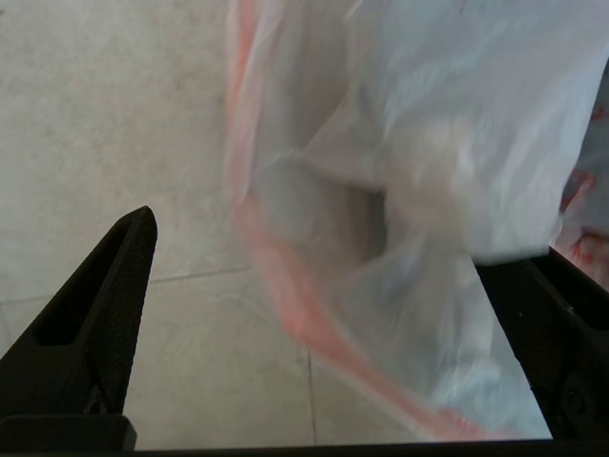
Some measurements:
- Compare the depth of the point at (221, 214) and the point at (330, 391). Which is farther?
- Looking at the point at (221, 214) and the point at (330, 391), the one further back is the point at (330, 391).
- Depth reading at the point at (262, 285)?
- In camera coordinates, the point at (262, 285) has a depth of 44 cm.
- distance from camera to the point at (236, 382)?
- The range from the camera to the point at (236, 382) is 47 cm.
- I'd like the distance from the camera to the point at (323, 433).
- The camera is separated from the point at (323, 433) by 52 cm.
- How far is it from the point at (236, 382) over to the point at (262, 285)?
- Measured point to point, the point at (236, 382) and the point at (262, 285) are 13 cm apart.
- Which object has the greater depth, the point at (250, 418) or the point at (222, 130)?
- Ranking the point at (250, 418) and the point at (222, 130) by depth, the farther comes out as the point at (250, 418).
